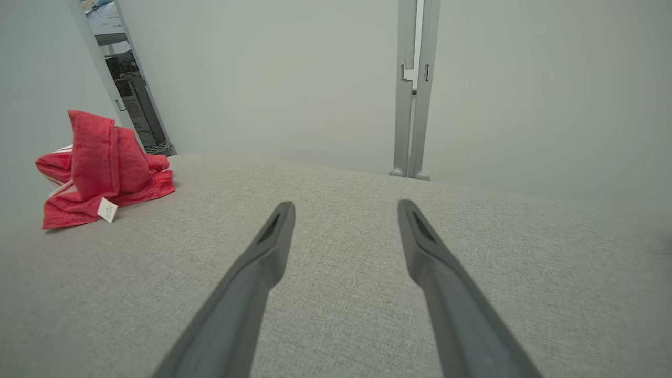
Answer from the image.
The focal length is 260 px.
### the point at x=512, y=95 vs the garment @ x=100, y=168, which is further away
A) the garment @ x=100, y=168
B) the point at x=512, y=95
B

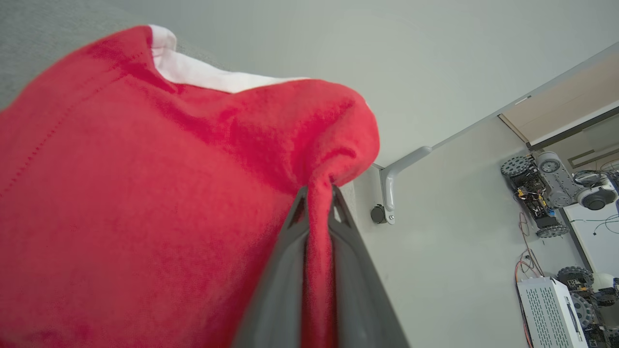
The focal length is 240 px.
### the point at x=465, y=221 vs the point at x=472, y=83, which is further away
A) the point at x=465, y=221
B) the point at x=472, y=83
A

